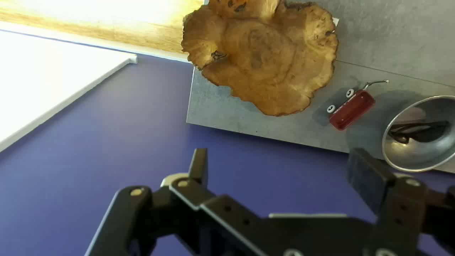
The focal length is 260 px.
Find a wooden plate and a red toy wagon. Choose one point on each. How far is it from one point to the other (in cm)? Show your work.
Wooden plate: pixel (266, 67), depth ~ 57.2 cm
Red toy wagon: pixel (352, 110), depth ~ 59.1 cm
Offset across the image ~ 21.6 cm
Depth offset = 59.1 - 57.2 = 1.9 cm
Total distance = sqrt(offset across the image**2 + depth offset**2) = sqrt(21.6**2 + 1.9**2) = 21.7 cm
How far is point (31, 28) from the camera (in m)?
1.19
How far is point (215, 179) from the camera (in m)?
0.56
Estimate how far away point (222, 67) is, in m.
0.55
